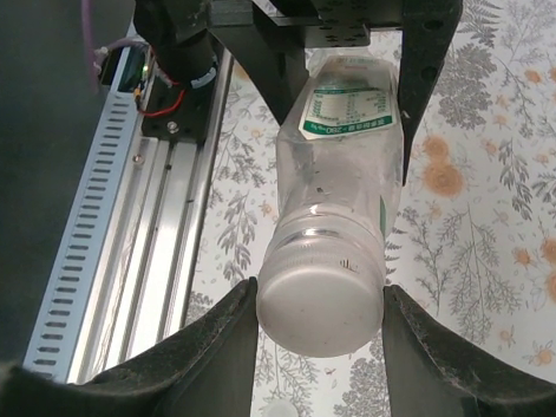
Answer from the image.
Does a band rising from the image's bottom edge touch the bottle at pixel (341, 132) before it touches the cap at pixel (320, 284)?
No
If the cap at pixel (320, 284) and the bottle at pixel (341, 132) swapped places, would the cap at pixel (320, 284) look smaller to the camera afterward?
Yes
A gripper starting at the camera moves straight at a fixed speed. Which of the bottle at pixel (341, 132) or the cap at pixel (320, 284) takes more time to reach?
The bottle
